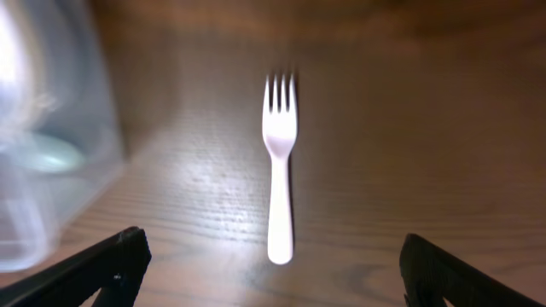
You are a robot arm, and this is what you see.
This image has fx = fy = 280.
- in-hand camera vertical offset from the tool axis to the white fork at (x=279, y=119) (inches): up by 0.3
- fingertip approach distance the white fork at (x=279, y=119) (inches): 4.9
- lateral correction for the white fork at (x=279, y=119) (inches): right by 0.2
